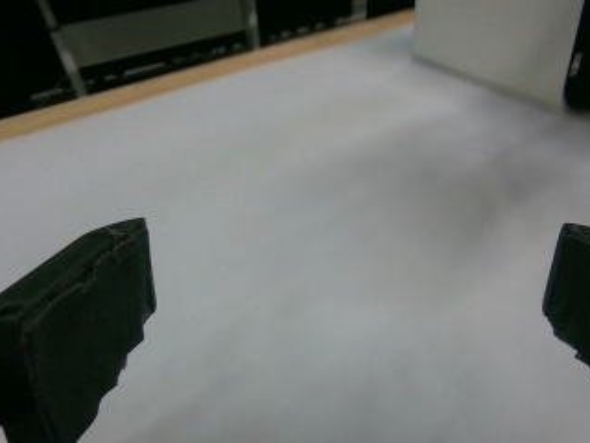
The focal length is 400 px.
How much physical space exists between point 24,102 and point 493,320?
1706mm

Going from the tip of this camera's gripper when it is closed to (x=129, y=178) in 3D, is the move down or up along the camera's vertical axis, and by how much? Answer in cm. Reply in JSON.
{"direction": "up", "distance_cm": 3.7}

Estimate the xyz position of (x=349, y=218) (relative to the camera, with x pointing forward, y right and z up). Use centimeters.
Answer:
(24.3, 3.3, 0.2)

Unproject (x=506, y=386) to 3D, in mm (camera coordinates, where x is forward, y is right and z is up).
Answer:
(161, 87, -68)

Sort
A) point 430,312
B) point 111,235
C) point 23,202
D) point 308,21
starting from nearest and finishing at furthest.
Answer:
point 111,235
point 430,312
point 23,202
point 308,21

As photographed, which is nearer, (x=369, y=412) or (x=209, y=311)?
(x=369, y=412)

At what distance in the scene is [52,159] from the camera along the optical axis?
308 mm

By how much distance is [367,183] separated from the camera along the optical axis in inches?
10.57

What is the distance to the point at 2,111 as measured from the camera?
149.4 centimetres

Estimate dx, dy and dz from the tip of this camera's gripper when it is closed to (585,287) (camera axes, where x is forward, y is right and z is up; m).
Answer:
(-0.036, 0.042, -0.006)

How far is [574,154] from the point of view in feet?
0.941

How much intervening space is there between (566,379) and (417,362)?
0.202 feet

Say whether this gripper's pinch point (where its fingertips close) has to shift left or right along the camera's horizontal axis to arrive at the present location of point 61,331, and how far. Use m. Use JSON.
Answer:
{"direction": "left", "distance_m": 0.050}

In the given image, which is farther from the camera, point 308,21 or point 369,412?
point 308,21

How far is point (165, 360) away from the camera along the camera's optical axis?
0.177 meters

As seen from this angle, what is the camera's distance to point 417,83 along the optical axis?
386mm

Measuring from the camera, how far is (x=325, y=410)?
15.8 centimetres

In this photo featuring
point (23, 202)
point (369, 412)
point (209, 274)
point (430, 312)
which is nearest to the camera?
point (369, 412)

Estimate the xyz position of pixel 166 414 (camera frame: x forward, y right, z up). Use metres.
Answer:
(0.160, -0.051, -0.077)

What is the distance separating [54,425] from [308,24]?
2609 mm

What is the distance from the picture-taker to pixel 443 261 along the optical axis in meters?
0.214

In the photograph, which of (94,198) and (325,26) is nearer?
(94,198)

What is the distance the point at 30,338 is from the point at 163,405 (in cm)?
12.3

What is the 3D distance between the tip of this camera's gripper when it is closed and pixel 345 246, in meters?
0.115

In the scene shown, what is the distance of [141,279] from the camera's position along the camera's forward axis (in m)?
0.084

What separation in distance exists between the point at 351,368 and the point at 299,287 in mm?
50

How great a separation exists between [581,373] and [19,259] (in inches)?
11.30
